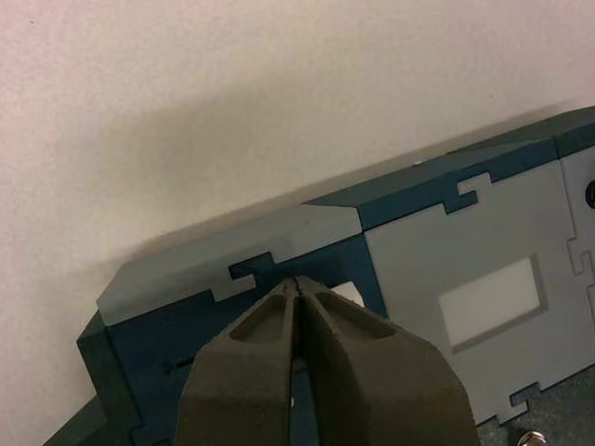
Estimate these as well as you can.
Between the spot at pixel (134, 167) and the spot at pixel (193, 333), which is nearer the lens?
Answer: The spot at pixel (193, 333)
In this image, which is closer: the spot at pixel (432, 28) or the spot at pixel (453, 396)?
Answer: The spot at pixel (453, 396)
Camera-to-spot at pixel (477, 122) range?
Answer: 27.4 cm
